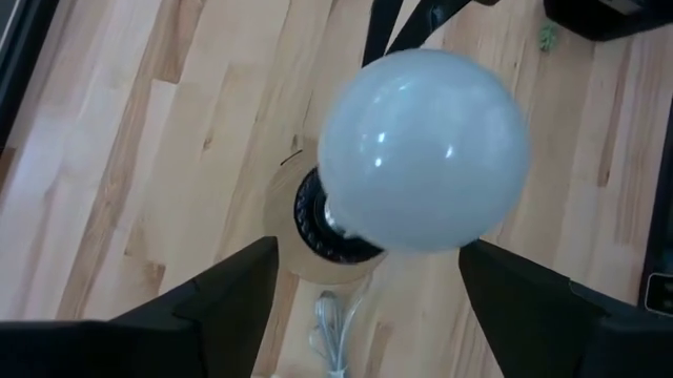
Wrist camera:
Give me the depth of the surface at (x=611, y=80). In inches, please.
16.3 in
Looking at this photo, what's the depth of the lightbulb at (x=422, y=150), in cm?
8.0 cm
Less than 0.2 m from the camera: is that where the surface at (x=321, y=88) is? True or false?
False
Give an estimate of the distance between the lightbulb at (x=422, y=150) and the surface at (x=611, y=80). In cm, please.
47.7 cm
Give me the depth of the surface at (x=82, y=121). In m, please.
0.364 m
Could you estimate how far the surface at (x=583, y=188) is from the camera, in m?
0.398 m
